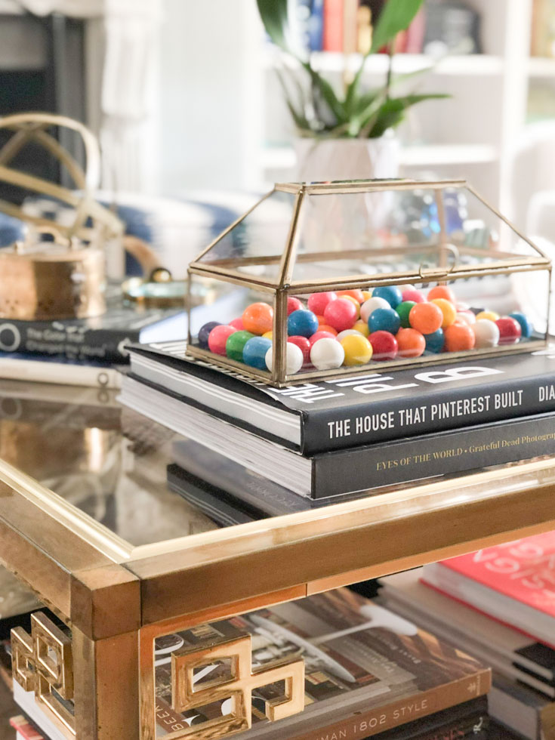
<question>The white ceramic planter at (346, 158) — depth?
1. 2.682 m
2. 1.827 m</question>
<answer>2.</answer>
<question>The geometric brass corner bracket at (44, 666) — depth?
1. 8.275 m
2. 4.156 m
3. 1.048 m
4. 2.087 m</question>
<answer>3.</answer>
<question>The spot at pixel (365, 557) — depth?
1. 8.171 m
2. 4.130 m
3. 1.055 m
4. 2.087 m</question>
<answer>3.</answer>
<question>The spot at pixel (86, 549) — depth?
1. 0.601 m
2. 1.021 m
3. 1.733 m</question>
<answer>2.</answer>
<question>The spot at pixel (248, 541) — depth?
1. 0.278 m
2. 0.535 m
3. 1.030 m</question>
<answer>3.</answer>
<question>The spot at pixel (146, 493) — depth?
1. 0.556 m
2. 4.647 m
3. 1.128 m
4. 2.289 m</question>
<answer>3.</answer>
